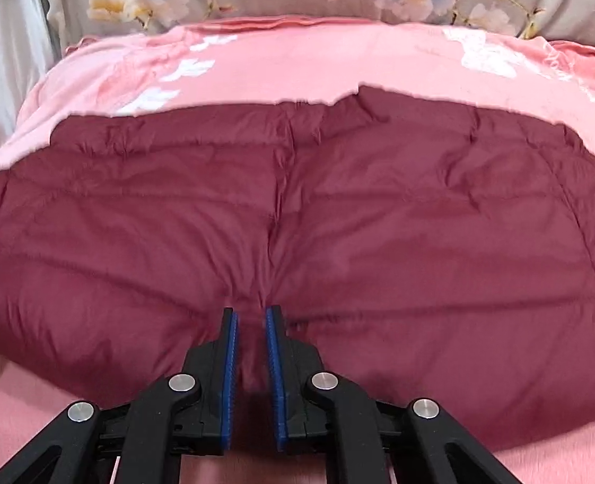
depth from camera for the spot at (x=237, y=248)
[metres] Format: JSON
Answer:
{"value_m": 0.15}
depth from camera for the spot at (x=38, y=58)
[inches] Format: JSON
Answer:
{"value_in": 21}
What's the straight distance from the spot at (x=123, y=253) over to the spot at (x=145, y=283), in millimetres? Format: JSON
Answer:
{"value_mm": 20}
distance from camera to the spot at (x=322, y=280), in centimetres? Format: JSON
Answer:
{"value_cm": 13}
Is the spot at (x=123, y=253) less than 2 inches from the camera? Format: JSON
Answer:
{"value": false}
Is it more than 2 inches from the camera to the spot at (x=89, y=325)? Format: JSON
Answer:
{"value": true}
